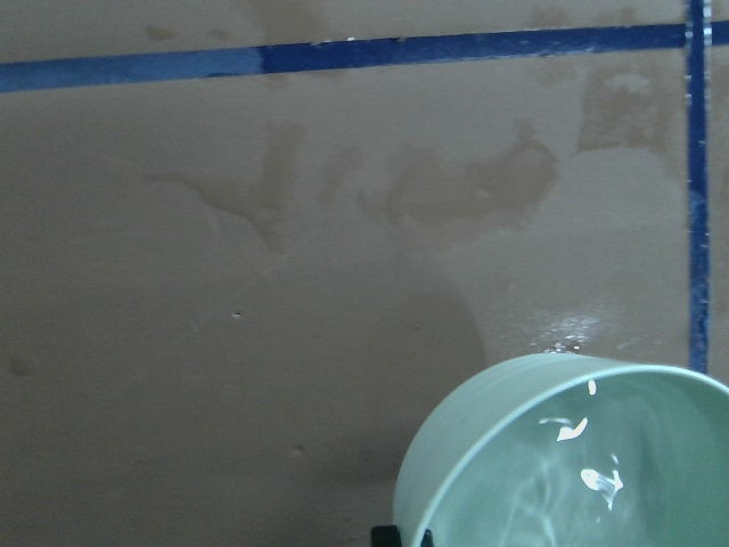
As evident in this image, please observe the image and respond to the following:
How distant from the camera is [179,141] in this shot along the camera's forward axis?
0.20 m

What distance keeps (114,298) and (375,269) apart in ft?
0.33

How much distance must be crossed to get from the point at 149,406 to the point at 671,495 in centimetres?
19.8

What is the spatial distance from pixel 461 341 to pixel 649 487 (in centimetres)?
8.7

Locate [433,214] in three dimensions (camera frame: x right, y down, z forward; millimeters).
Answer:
(28, -26, 219)

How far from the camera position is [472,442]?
0.15 m

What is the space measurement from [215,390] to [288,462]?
44mm

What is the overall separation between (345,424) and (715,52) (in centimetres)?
22.8

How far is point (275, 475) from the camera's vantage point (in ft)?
0.73

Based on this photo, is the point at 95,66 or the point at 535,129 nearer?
the point at 95,66

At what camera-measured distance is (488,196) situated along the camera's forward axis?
222mm

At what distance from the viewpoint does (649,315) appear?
0.24 m

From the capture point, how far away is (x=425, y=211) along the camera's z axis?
0.717 feet

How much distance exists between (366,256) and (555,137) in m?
0.10

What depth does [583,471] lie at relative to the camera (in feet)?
0.63

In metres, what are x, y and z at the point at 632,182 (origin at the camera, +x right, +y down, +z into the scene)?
(0.118, -0.041, 0.233)

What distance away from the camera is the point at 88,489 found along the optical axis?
0.695 ft

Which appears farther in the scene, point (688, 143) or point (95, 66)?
point (688, 143)

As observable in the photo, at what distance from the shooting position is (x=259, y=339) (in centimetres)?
21.4

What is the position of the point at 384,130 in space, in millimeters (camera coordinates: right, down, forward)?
(8, -58, 210)
